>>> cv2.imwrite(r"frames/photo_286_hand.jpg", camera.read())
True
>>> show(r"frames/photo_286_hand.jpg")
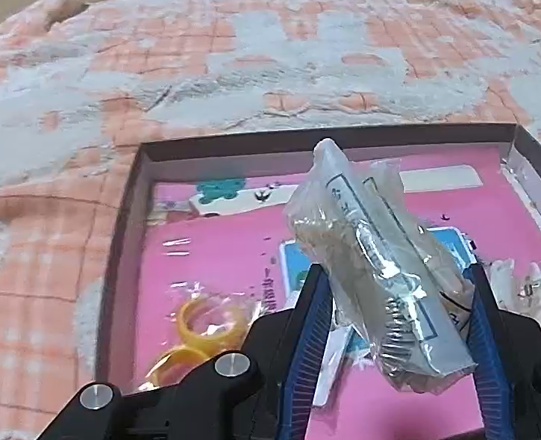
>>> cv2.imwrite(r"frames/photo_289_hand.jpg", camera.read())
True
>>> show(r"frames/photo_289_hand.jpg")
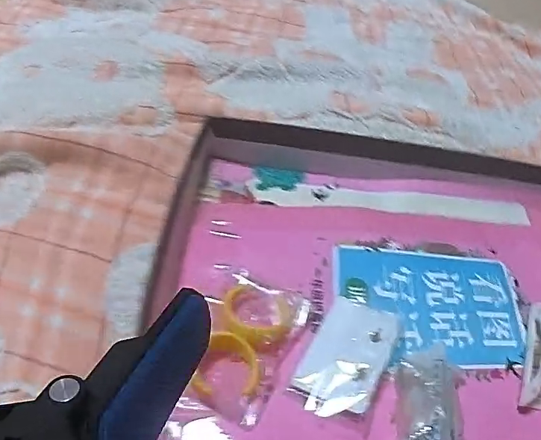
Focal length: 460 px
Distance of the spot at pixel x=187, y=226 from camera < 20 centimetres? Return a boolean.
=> False
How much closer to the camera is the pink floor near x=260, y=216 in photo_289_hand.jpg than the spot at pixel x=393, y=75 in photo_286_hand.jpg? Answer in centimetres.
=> 15.7
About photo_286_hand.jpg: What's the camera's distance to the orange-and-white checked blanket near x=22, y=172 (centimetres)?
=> 36.2
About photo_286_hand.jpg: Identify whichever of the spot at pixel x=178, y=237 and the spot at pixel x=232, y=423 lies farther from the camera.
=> spot at pixel x=178, y=237
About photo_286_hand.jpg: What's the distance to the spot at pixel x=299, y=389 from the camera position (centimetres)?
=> 8.5
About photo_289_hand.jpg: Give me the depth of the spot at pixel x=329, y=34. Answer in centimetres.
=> 52.5
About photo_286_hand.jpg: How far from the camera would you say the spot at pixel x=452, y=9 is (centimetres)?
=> 61.8
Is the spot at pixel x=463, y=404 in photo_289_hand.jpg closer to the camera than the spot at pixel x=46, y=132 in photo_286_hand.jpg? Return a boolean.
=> True
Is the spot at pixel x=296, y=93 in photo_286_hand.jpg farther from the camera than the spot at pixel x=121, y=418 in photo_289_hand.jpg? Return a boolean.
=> True
